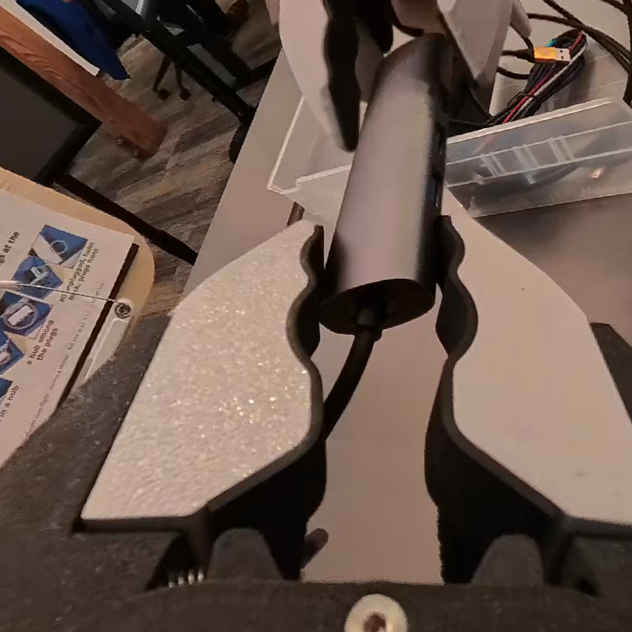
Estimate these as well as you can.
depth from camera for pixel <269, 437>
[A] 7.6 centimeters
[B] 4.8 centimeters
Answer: A
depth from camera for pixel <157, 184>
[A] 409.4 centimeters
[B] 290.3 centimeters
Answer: B
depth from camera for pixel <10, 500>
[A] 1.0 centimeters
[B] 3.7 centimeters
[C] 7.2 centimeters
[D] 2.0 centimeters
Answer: C
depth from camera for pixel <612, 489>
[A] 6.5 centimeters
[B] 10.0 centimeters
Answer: A
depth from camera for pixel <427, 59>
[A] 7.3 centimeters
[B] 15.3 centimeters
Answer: B
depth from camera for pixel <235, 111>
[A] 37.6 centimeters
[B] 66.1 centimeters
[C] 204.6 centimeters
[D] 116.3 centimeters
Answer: C
